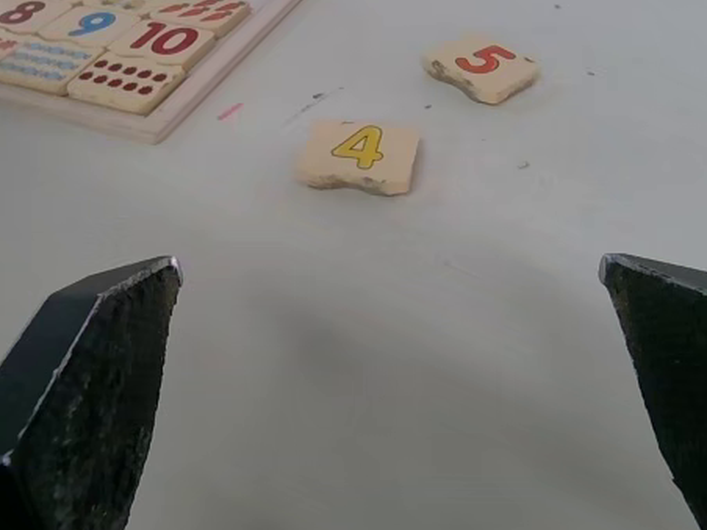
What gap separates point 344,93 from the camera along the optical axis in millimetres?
215

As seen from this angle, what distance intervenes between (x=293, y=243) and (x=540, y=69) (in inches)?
4.69

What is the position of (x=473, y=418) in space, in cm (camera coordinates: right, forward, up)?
(2.4, 12.8, -3.1)

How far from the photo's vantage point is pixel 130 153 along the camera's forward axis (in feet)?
0.640

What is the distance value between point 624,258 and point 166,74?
0.581 ft

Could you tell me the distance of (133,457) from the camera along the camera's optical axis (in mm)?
80

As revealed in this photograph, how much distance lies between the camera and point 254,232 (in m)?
0.170

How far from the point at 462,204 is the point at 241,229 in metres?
0.063

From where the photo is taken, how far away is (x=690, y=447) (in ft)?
0.264

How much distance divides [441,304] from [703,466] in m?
0.079

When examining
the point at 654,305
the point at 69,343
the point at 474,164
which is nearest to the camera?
the point at 69,343

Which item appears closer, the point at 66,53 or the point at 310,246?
the point at 310,246

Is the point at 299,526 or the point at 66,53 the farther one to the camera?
the point at 66,53

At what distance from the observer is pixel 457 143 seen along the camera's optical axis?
19.5 cm

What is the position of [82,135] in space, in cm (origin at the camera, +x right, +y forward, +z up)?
(-9.2, 20.1, 4.4)

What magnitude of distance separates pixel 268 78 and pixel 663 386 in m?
0.177

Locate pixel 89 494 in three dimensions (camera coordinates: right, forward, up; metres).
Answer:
(-0.029, 0.067, -0.025)

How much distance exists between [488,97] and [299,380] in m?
0.122

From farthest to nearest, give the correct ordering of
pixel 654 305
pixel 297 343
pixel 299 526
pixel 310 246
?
pixel 310 246
pixel 297 343
pixel 299 526
pixel 654 305

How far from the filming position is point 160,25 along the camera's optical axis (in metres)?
0.240

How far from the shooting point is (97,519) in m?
0.069

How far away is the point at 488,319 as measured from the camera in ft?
0.485

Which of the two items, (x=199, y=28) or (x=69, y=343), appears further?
(x=199, y=28)
